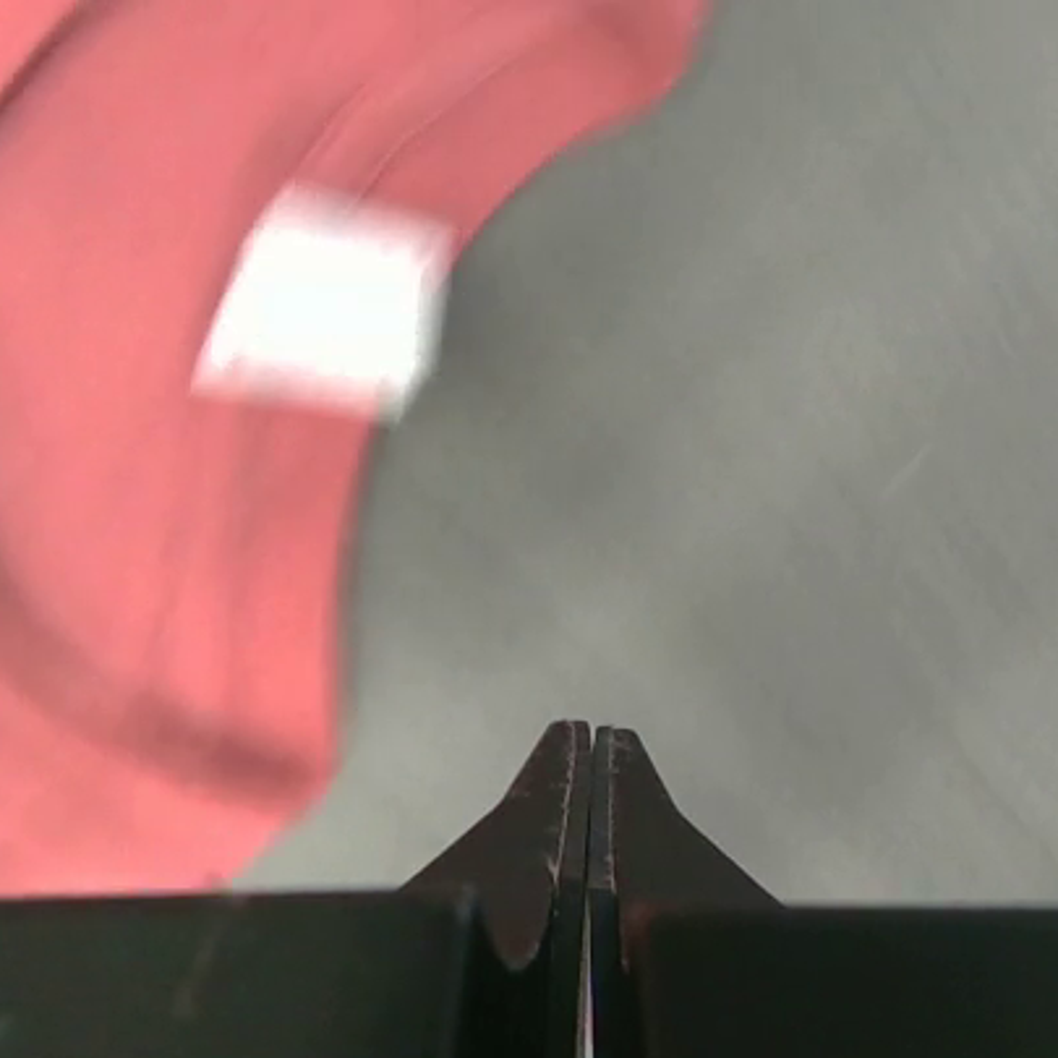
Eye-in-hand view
> Can you estimate how wide the tag actually is (centimeters)? Say it as you would aloud.
four centimetres
> Camera distance of the cloth (centimeters)? Say it as you would aloud.
seventeen centimetres
